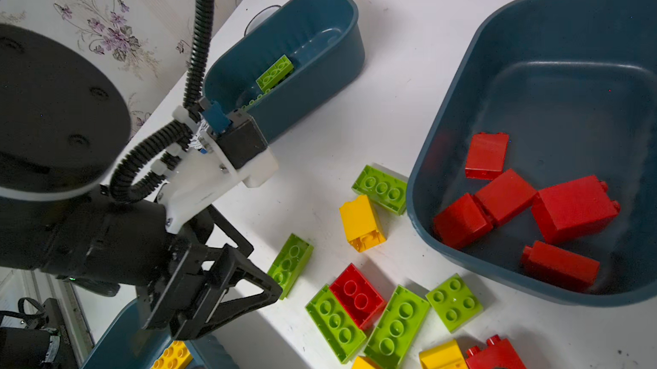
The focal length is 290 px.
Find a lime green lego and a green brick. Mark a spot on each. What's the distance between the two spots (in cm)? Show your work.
Lime green lego: at (455, 304), depth ≈ 22.7 cm
Green brick: at (407, 308), depth ≈ 25.1 cm
Offset across the image ≈ 3.5 cm
Depth offset = 25.1 - 22.7 = 2.4 cm
Distance = √(offset across the image² + depth offset²) = √(3.5² + 2.4²) = 4.2 cm
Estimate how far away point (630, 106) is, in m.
0.247
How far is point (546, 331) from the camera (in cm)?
21.3
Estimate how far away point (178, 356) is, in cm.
32.1
